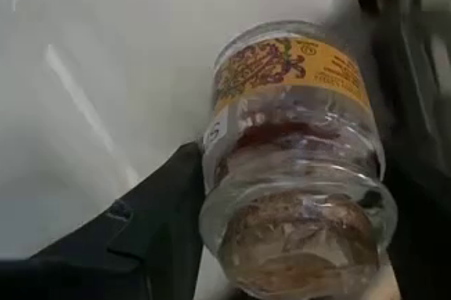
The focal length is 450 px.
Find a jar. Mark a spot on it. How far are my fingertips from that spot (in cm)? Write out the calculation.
Where the fingertips would meet: at (299, 169), depth ≈ 10.9 cm
Jar: at (300, 209), depth ≈ 7.4 cm
Forward = object depth − fingertip depth = 7.4 − 10.9 = -3.5 cm
Right of the fingertips ≈ -0.3 cm
Down from the fingertips ≈ 0.1 cm
Total distance = √(forward² + right² + down²) = √((-3.5)² + (-0.3)² + 0.1²) = 3.5 cm
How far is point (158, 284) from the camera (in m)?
0.07
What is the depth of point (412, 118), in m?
0.39
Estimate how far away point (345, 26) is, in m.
0.36
